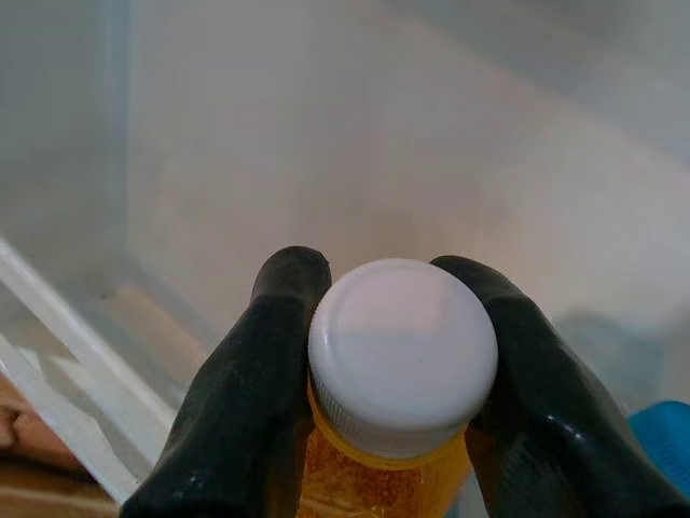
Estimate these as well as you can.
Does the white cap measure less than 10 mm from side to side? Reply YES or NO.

NO

